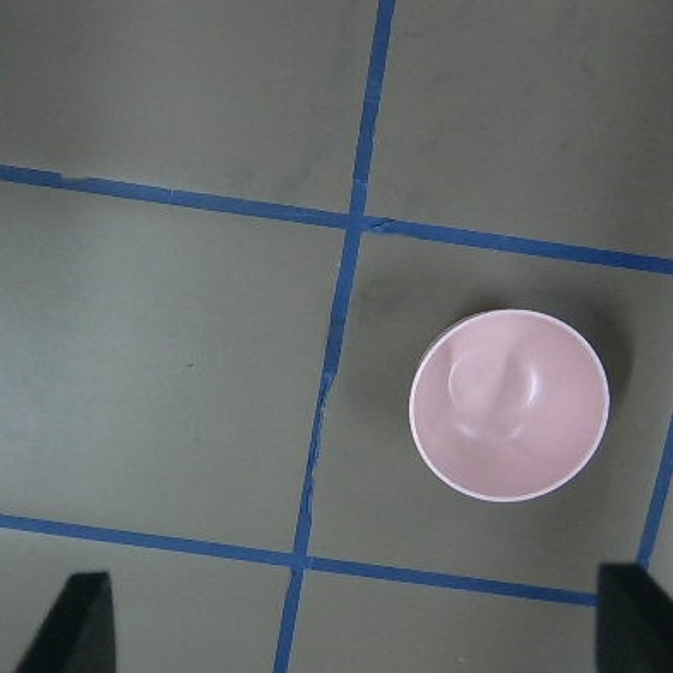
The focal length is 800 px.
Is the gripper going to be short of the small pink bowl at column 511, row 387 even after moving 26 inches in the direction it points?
no

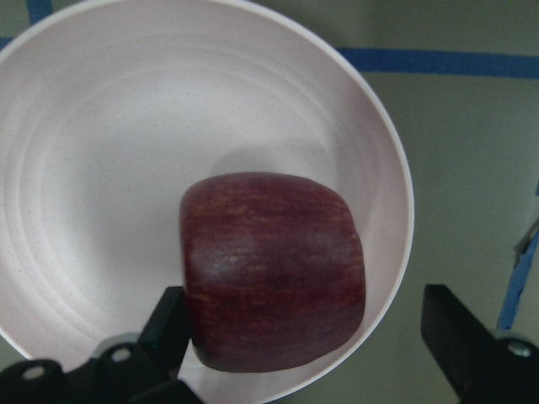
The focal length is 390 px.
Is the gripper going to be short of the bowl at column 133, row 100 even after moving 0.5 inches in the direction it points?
yes

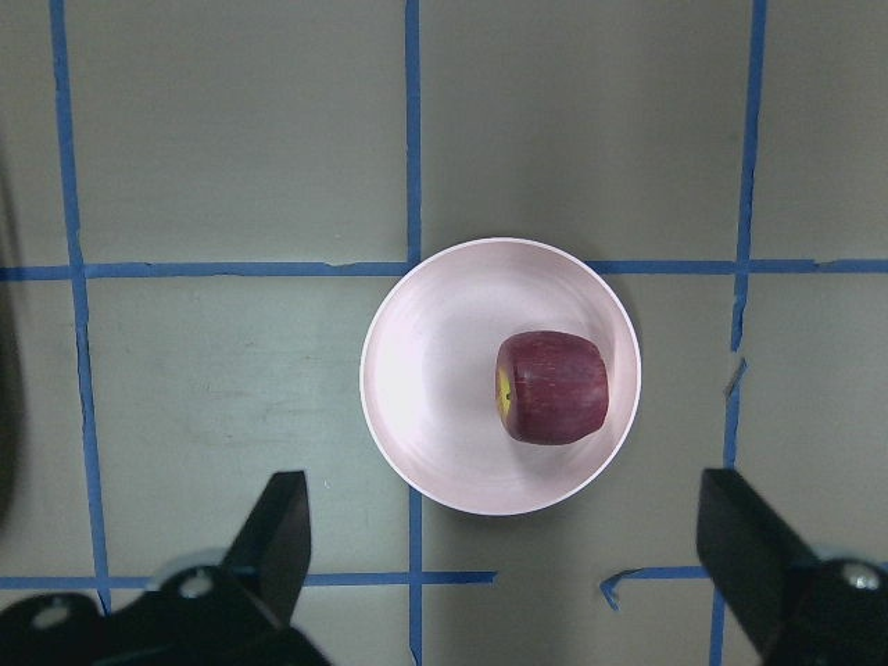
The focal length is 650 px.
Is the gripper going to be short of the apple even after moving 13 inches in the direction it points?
no

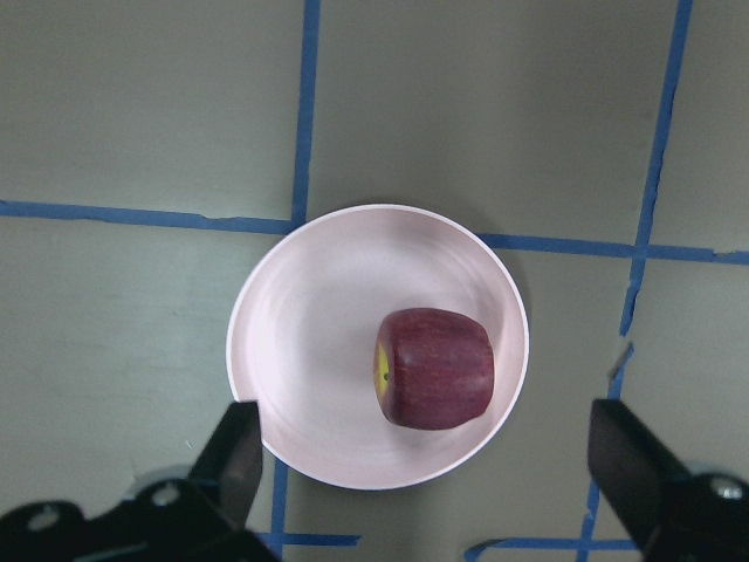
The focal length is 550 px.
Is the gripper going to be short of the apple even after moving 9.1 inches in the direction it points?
no

